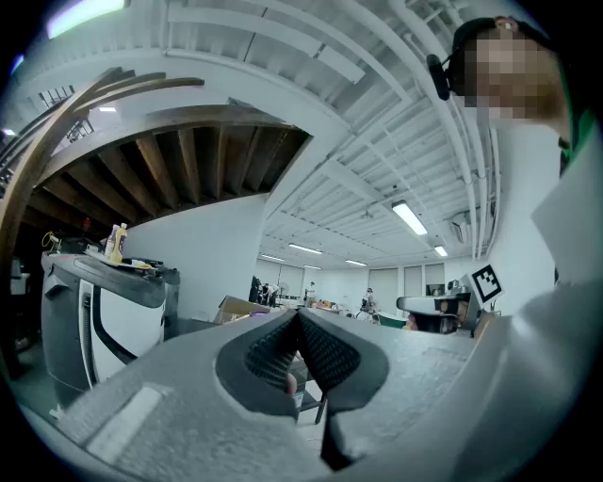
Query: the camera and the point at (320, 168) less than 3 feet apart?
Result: No.
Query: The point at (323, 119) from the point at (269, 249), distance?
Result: Approx. 14.5 feet.
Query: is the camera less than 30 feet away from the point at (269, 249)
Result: Yes.
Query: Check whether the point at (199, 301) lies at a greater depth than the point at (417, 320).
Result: Yes.
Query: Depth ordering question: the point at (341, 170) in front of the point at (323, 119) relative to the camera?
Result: No.
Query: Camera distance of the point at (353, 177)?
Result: Approx. 5.4 feet.
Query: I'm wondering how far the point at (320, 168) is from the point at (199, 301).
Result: Approx. 6.9 feet.
